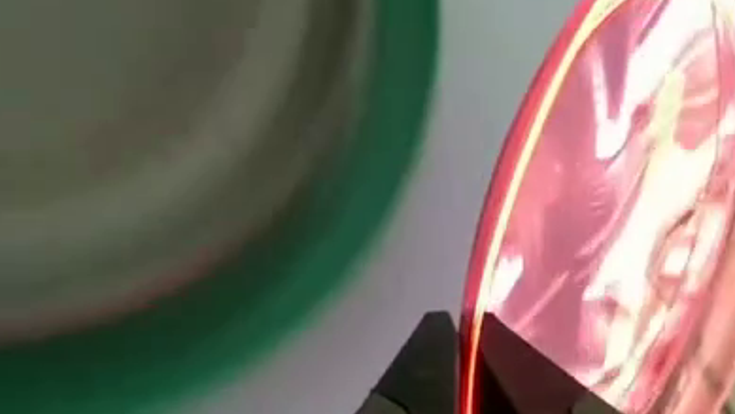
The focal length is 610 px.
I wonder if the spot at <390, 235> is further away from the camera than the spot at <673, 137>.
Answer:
Yes
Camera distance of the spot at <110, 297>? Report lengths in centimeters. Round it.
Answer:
15 centimeters
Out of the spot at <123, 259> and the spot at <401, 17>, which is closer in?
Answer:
The spot at <123, 259>
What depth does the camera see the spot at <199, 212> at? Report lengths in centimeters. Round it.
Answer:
17 centimeters
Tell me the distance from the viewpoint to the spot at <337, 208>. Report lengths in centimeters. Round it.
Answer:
20 centimeters
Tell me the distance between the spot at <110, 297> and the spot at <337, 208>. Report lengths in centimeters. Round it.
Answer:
7 centimeters
